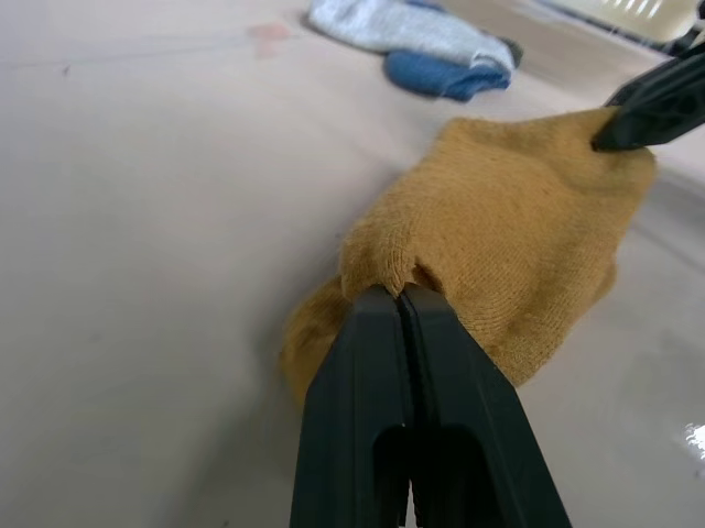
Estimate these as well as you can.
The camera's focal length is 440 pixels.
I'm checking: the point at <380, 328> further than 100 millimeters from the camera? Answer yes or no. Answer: no
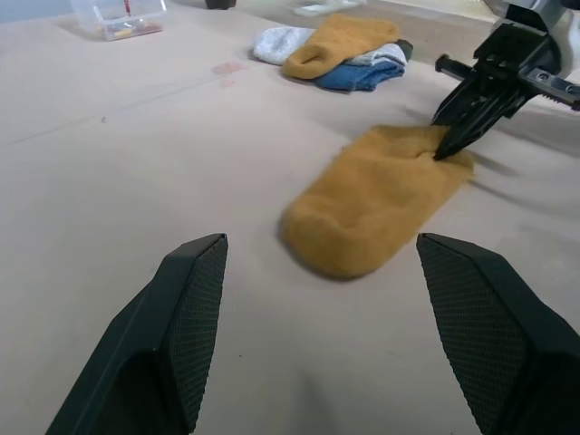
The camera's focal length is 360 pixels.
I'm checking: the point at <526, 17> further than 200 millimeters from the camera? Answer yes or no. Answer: yes
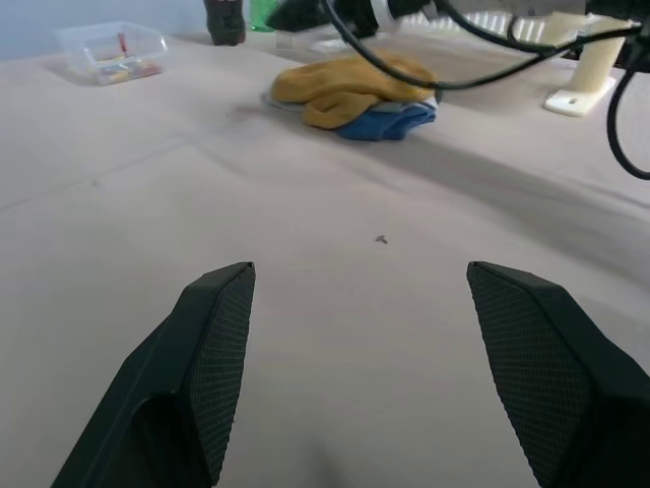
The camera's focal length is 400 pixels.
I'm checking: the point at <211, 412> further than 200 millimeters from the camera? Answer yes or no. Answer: no
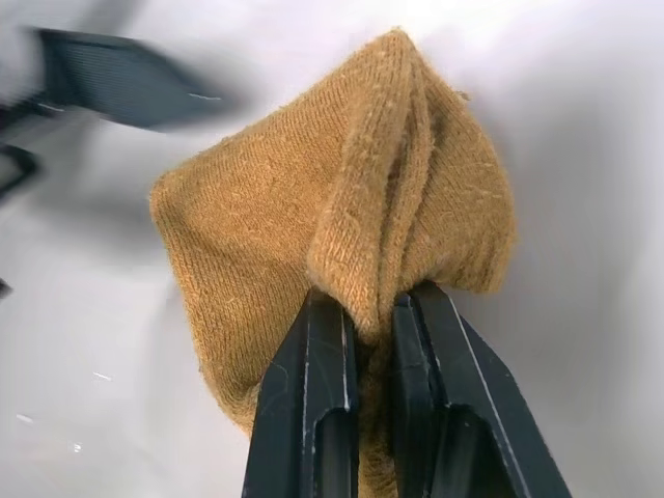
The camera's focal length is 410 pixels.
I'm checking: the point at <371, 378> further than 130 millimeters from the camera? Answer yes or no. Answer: no
